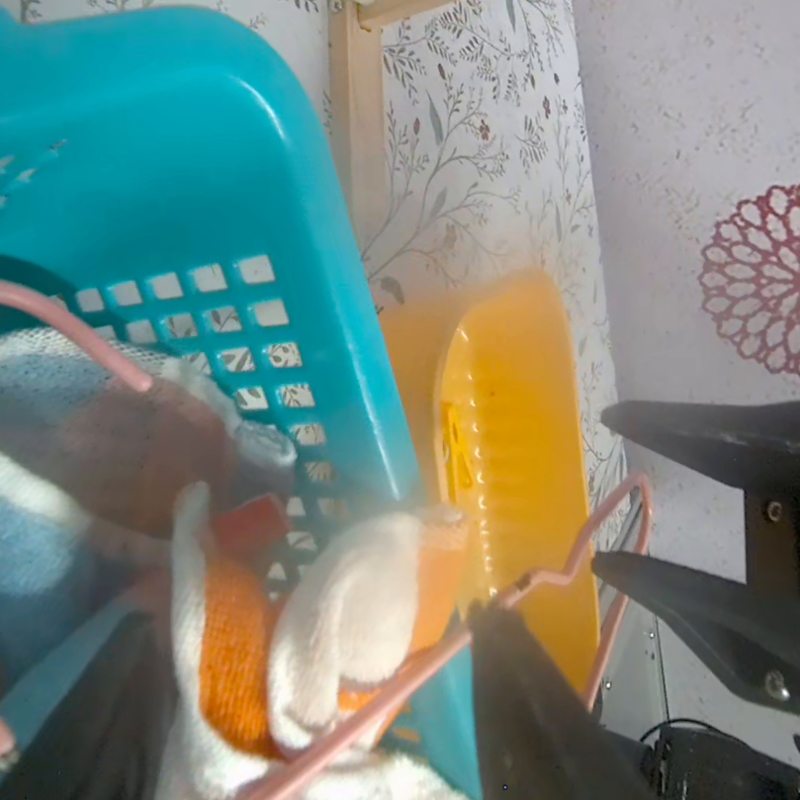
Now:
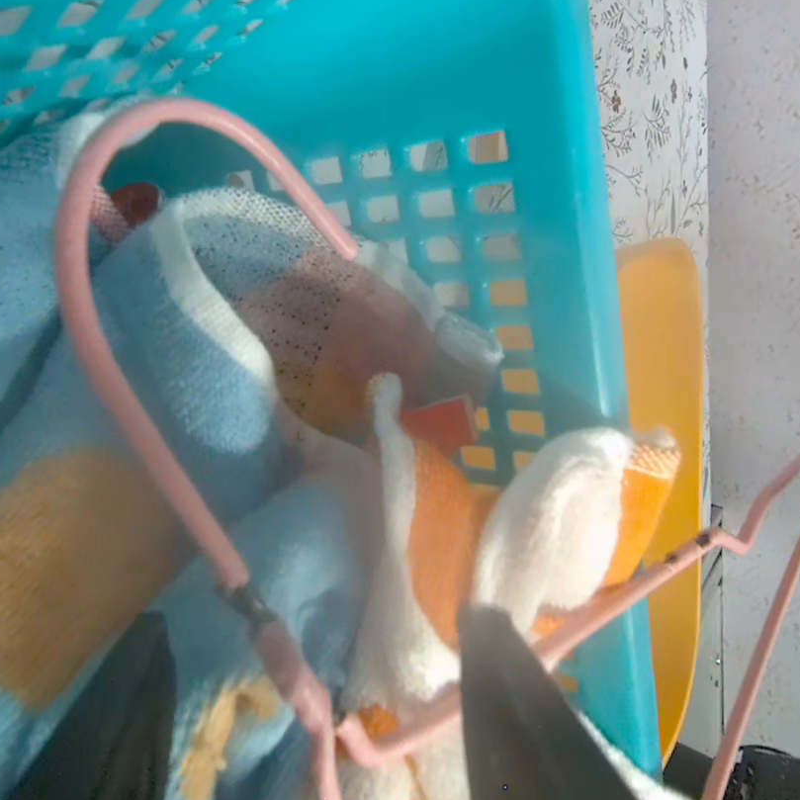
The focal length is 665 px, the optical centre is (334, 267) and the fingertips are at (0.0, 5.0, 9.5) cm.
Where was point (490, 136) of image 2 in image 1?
[257, 261]
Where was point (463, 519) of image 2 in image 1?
[254, 626]
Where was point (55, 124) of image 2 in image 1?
out of view
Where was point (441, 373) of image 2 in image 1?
[245, 475]
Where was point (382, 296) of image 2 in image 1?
[191, 406]
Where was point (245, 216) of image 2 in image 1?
[44, 351]
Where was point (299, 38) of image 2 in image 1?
[62, 194]
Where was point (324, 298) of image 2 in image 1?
[140, 411]
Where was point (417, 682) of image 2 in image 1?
[216, 792]
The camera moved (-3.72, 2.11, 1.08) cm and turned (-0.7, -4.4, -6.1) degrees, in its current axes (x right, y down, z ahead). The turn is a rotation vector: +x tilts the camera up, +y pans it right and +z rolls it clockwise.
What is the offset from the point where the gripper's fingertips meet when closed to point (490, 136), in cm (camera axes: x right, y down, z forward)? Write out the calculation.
Match in image 1: (257, 261)
Lens distortion: small
Corrected for the turn = (257, 261) rotated by (0.7, 4.4, 6.1) degrees = (310, 248)
Shift in x = 310 - 490 = -180 px
Pixels from centre = 310 - 334 = -24 px
Depth = (focal length * move right - pixels from centre * move ahead) / shift = (665 * (-3.72) - (-24) * 1.08) / (-180) = (-2473.8 - (-25.92)) / (-180) = -2447.88 / (-180) = 13.6 cm
Right of the camera ≈ 3.2 cm
Down from the camera ≈ -2.5 cm
Offset = (right, down, depth) - fingertips = (3.2, -2.5, 13.6) - (0.0, 5.0, 9.5) = (3.2, -7.5, 4.1) cm
Between the fingers? no
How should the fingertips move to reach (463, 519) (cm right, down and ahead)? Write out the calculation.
Match in image 1: (254, 626)
Lens distortion: small
Corrected for the turn = (254, 626) rotated by (0.7, 4.4, 6.1) degrees = (269, 605)
Shift in x = 269 - 463 = -194 px
Pixels from centre = 269 - 334 = -65 px
Depth = (focal length * move right - pixels from centre * move ahead) / shift = (665 * (-3.72) - (-65) * 1.08) / (-194) = (-2473.8 - (-70.2)) / (-194) = -2403.6 / (-194) = 12.4 cm
Right of the camera ≈ 2.4 cm
Down from the camera ≈ 4.4 cm
Offset = (right, down, depth) - fingertips = (2.4, 4.4, 12.4) - (0.0, 5.0, 9.5) = (2.4, -0.6, 2.9) cm
Between the fingers? no
